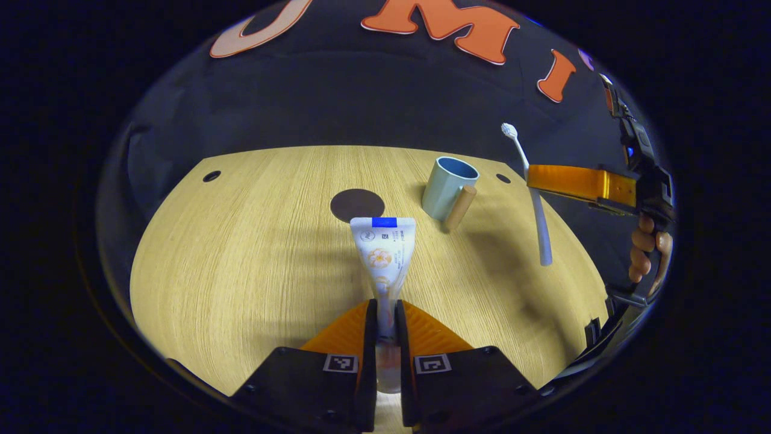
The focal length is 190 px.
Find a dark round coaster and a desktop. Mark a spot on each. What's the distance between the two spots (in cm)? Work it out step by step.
Dark round coaster: at (357, 204), depth: about 31.8 cm
Desktop: at (241, 271), depth: about 19.5 cm
Gap across the image: about 18.0 cm
Depth gap = 31.8 - 19.5 = 12.3 cm
Total distance = sqrt(gap across the image^2 + depth gap^2) = sqrt(18.0^2 + 12.3^2) = 21.8 cm
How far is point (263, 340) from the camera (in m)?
0.141
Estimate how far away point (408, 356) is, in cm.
6.4
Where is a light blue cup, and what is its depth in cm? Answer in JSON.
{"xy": [449, 187], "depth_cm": 27.6}
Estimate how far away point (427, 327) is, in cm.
9.2
